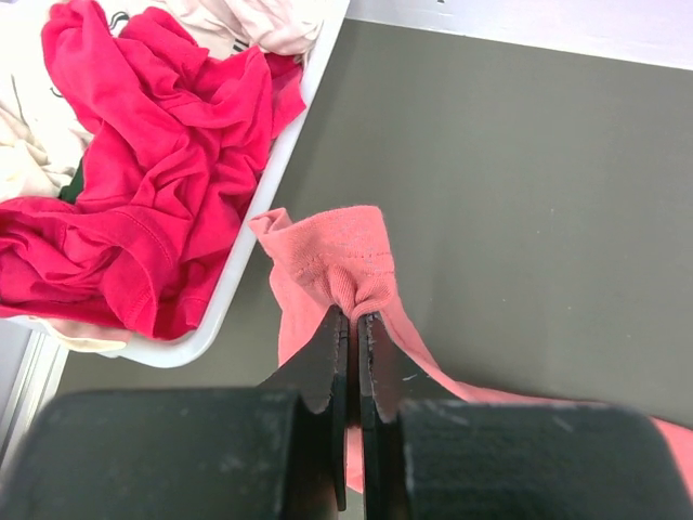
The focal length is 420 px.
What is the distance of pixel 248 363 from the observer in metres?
0.383

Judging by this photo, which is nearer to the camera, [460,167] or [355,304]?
[355,304]

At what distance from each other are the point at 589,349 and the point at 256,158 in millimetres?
322

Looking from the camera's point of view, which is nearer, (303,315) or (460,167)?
(303,315)

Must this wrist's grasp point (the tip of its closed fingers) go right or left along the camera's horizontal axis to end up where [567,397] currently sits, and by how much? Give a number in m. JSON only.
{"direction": "right", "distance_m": 0.016}

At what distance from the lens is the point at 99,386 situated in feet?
1.271

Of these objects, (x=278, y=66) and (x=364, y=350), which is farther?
(x=278, y=66)

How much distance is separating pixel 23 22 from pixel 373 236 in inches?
13.95

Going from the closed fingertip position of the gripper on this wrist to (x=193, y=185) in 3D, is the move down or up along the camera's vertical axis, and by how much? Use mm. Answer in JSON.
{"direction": "up", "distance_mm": 68}

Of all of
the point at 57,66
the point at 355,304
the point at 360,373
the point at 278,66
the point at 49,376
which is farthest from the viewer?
the point at 49,376

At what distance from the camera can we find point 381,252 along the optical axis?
0.435ft

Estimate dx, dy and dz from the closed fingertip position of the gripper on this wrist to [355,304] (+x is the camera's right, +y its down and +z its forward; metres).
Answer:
(0.000, -0.005, -0.016)

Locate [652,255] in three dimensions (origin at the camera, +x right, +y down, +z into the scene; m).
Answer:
(0.272, -0.005, 0.379)

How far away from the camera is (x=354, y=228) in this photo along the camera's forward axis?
133 mm

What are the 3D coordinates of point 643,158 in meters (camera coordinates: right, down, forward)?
(0.275, -0.096, 0.395)

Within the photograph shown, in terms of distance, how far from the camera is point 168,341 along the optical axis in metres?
0.290

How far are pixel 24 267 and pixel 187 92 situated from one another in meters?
0.154

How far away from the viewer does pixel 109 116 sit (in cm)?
26.5

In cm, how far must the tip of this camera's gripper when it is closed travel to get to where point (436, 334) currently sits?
24.5

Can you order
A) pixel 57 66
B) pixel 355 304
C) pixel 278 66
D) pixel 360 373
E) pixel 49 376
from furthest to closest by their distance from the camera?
pixel 49 376 > pixel 278 66 > pixel 57 66 > pixel 355 304 > pixel 360 373

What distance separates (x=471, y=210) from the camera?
396 millimetres

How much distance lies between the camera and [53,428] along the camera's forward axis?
0.107ft

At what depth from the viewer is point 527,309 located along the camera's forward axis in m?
0.377

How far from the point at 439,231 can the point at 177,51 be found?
0.255 meters

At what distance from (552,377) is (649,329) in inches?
3.76

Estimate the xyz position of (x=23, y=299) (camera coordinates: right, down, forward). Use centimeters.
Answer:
(-21.0, 2.5, 26.7)

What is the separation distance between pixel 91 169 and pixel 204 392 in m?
0.294
